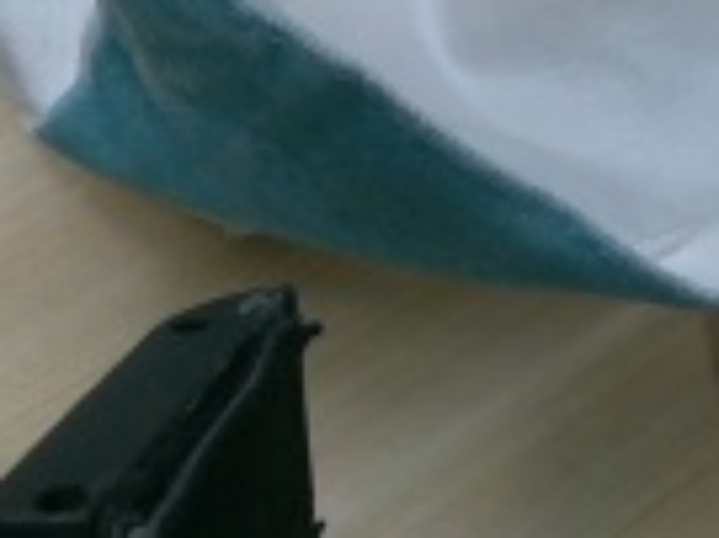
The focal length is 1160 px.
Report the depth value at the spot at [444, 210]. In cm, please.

It's about 13.4 centimetres away.

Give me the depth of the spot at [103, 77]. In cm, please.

Somewhere near 15.7 centimetres.

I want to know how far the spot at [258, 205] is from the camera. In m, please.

That's 0.157 metres.

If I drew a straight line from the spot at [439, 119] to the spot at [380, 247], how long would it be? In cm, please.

About 5.8 centimetres, straight-line.

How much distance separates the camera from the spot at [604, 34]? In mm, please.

Roughly 198 millimetres from the viewpoint.

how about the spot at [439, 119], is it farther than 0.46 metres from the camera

no

